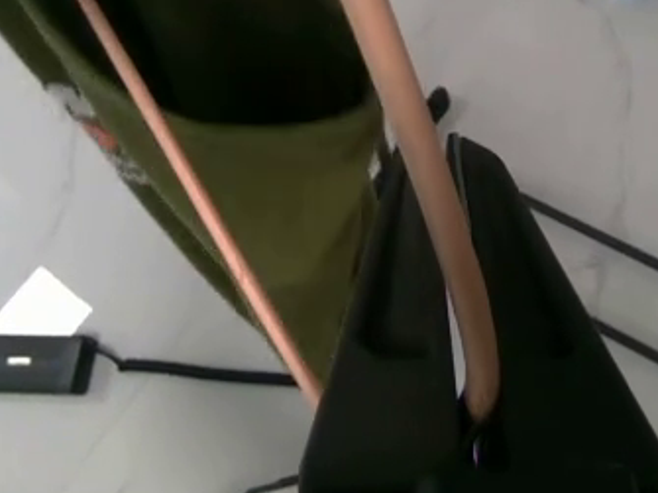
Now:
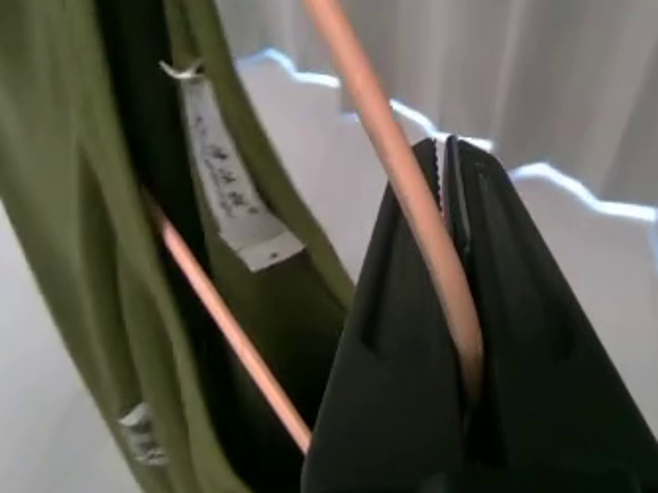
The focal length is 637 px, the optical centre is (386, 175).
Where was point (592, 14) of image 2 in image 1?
out of view
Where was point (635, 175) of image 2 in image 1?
out of view
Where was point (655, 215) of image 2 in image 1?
out of view
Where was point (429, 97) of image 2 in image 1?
out of view
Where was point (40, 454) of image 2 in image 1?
[184, 276]
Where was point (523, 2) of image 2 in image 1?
out of view
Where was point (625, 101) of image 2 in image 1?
out of view
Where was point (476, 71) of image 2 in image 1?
out of view
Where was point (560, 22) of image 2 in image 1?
out of view
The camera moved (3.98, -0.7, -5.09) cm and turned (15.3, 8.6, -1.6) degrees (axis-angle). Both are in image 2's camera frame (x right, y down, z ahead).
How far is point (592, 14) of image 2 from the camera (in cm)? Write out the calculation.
In image 1: out of view, so can't triangulate
Estimated depth ≈ 114.6 cm
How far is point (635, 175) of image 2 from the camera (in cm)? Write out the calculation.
In image 1: out of view, so can't triangulate
Estimated depth ≈ 133.2 cm
